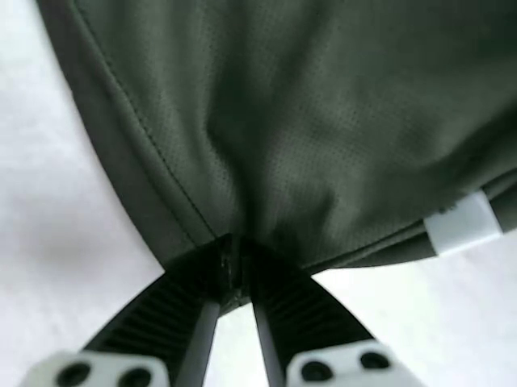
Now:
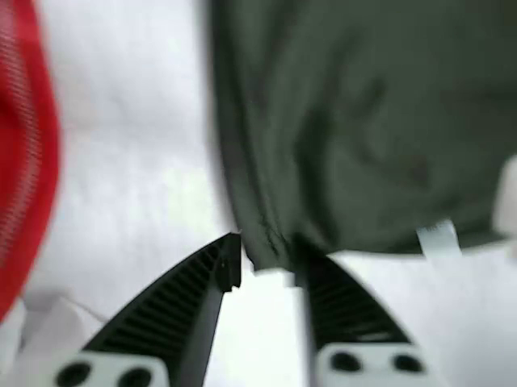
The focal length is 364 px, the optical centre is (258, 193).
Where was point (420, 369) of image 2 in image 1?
on the gripper
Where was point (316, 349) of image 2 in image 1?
on the gripper
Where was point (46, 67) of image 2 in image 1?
out of view
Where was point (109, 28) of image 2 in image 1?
out of view
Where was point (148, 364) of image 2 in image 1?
on the gripper
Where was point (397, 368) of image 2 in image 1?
on the gripper
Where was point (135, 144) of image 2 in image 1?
out of view
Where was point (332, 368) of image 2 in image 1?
on the gripper
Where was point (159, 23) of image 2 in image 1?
out of view
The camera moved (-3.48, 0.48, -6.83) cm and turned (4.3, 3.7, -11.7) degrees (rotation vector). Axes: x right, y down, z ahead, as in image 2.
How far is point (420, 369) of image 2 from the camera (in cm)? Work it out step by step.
Match in image 1: it moves with the camera, so can't triangulate
Depth by eye ≈ 7.5 cm
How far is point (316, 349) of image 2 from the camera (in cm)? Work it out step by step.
Match in image 1: it moves with the camera, so can't triangulate
Depth by eye ≈ 7.9 cm
